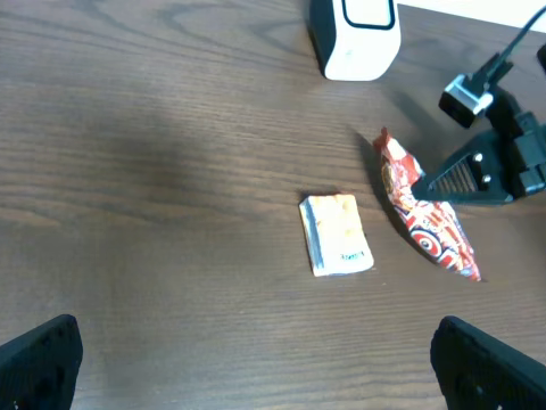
In the gripper frame, the vertical correction needed to align with the white barcode scanner seen at (353, 24) is 0.073 m up.
Measured along the approach axis, the fingertips are short of the white barcode scanner seen at (353, 24) by 0.383 m.
For the fingers to line up with the white barcode scanner seen at (353, 24), the hand should shift 0.107 m right.
